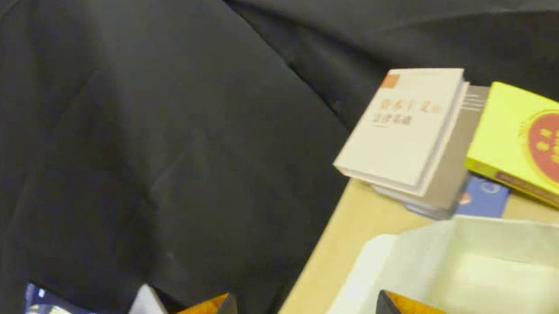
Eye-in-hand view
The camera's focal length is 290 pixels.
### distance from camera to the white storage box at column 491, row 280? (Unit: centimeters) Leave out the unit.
27.7

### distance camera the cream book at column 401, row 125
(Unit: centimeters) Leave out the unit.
44.9

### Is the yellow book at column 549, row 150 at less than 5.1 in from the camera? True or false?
false

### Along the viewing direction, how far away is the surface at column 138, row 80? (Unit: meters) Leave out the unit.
0.642

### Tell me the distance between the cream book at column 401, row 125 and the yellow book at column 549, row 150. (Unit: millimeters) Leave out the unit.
254

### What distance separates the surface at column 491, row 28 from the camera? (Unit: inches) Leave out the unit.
15.4

